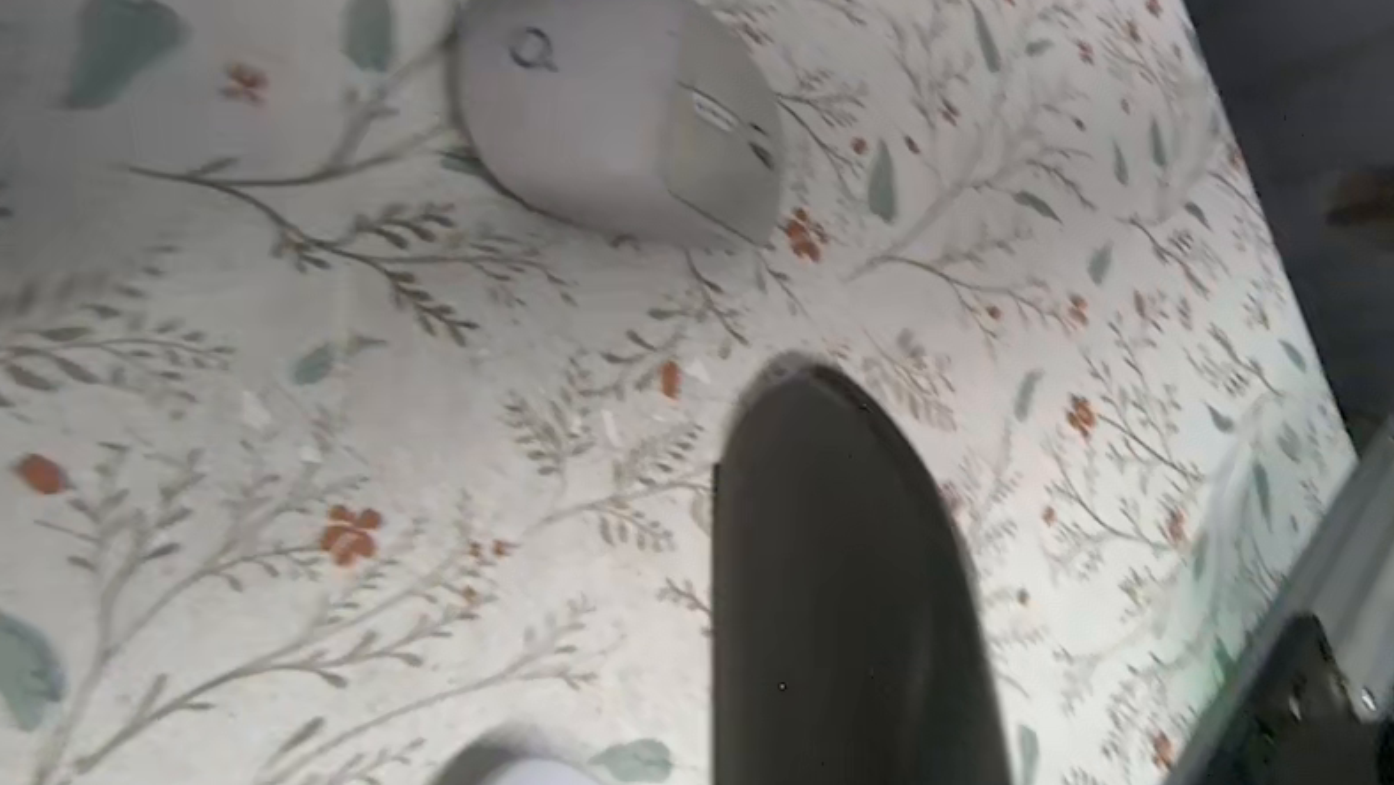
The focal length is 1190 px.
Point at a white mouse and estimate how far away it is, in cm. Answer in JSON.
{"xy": [611, 91], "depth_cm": 31.9}
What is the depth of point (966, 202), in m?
0.482
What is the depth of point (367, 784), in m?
0.262
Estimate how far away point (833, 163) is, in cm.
42.9
